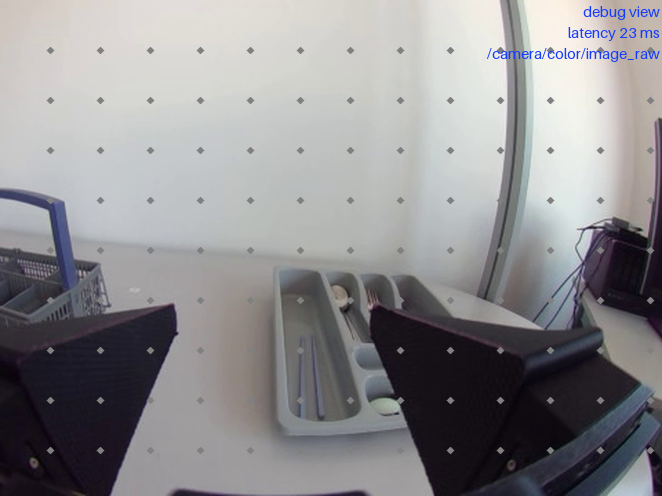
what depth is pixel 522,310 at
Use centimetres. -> 108.1 cm.
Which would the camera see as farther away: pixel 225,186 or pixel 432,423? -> Pixel 225,186.
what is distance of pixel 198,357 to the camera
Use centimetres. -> 36.2 cm.
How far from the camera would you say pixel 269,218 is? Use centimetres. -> 78.7 cm.
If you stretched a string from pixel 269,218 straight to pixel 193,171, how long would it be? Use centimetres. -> 23.0 cm.
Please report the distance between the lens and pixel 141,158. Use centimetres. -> 67.3 cm.
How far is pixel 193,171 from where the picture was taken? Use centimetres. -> 71.4 cm.
